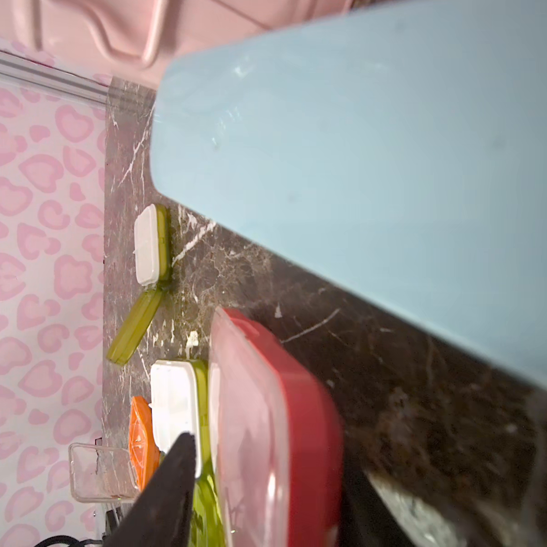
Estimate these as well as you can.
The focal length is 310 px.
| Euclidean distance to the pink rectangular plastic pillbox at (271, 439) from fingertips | 2.4 cm |
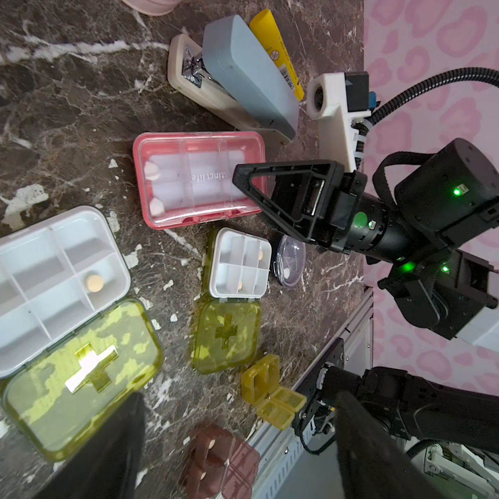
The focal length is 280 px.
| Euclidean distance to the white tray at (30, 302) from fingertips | 13.6 cm |
